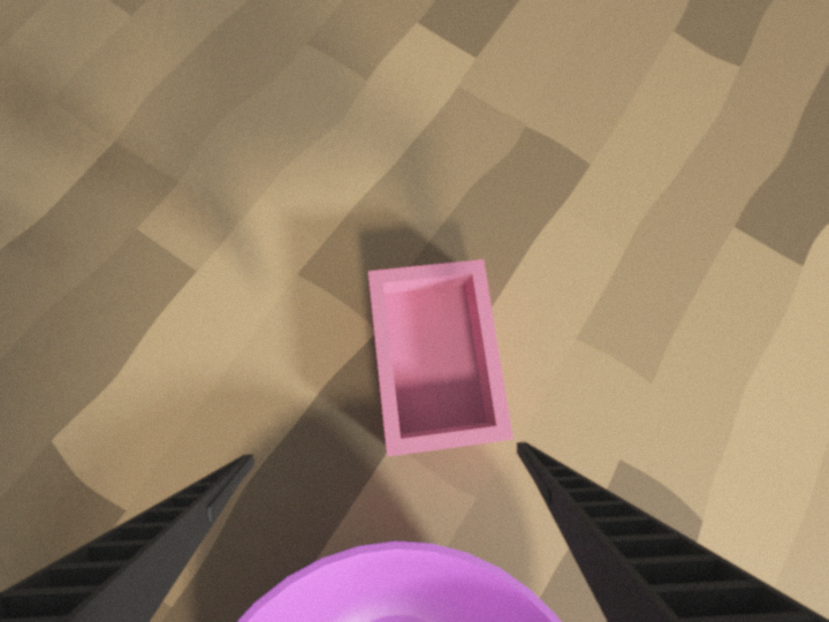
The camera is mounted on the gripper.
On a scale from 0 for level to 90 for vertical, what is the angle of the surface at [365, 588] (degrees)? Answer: 38°
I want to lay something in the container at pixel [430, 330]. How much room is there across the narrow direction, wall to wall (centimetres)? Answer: 5.0 centimeters
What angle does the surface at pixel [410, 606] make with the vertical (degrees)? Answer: 80°
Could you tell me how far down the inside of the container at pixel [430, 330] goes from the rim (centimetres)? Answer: 2.3 centimeters
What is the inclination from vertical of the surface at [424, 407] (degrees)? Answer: 90°
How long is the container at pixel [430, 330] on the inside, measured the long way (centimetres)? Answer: 8.2 centimeters
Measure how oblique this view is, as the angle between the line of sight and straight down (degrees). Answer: 12°
